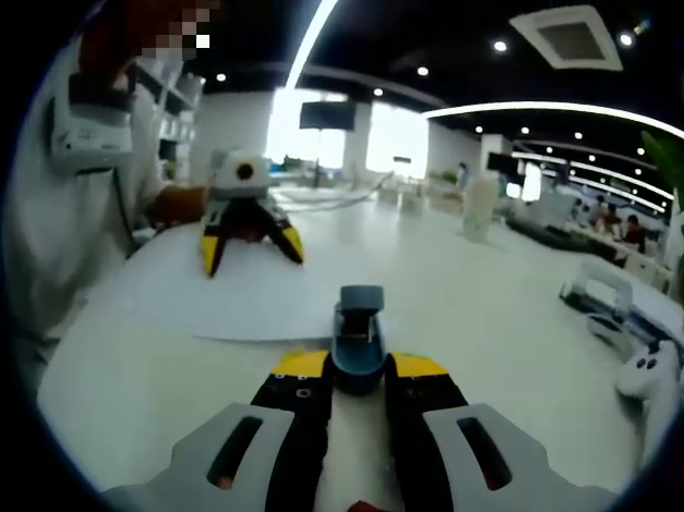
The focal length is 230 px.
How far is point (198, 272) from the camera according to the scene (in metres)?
0.218

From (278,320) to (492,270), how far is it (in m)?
0.291

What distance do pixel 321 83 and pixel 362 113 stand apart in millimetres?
1151

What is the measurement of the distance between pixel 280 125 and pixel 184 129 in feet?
6.661

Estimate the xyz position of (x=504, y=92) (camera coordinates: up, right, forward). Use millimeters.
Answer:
(2955, 2877, 2591)

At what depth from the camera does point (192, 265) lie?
0.761 feet

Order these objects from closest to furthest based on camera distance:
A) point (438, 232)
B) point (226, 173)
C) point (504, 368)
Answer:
point (504, 368)
point (226, 173)
point (438, 232)

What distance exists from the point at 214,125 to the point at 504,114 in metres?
6.353

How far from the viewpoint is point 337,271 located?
0.254m

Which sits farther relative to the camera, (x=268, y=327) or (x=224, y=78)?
(x=224, y=78)

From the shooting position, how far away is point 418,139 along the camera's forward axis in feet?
15.764

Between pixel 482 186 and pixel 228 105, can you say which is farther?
pixel 228 105

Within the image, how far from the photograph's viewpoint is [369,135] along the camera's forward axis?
452.5cm

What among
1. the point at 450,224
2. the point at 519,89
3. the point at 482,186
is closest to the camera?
the point at 482,186

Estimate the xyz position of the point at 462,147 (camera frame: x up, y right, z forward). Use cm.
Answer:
(289.2, 316.7, 509.6)

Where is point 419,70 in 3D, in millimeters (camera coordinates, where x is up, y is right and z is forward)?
(3060, 1222, 2743)

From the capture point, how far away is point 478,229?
0.422 meters

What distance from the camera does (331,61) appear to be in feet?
10.324

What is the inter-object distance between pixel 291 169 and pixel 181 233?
11.379 feet

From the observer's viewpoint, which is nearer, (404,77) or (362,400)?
(362,400)

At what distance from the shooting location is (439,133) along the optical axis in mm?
4861

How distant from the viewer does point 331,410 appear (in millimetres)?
94

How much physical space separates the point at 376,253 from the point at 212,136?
4.966 metres
